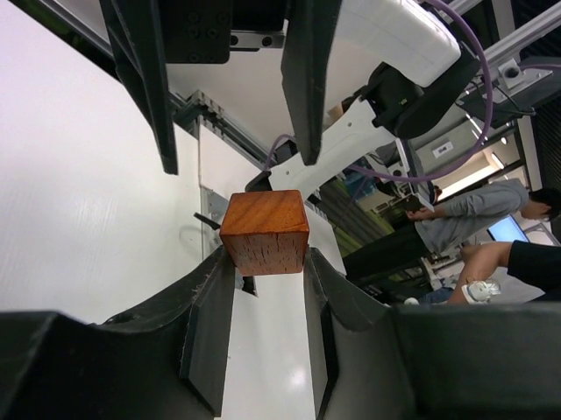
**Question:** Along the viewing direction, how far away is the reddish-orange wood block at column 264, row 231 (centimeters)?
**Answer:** approximately 12.0 centimeters

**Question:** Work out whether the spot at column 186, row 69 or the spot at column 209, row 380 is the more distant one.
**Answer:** the spot at column 186, row 69

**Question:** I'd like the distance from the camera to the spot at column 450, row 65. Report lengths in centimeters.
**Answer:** approximately 37.6 centimeters

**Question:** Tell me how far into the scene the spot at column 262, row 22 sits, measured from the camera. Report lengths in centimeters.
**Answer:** approximately 19.8 centimeters

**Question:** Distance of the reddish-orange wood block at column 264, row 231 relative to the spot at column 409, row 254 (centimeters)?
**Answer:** approximately 284.4 centimeters

